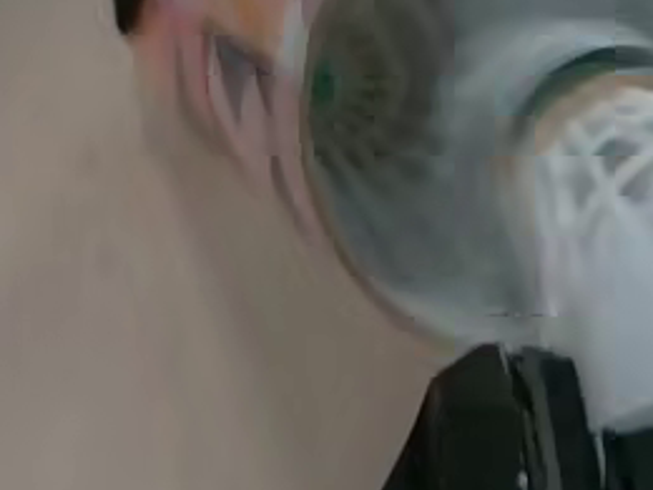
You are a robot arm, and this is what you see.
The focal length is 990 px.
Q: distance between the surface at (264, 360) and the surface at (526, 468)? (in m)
0.158
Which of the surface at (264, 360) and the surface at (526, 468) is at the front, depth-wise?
surface at (526, 468)
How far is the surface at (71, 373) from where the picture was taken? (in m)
0.204
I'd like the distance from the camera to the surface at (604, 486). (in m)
0.068
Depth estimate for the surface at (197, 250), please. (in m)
0.229
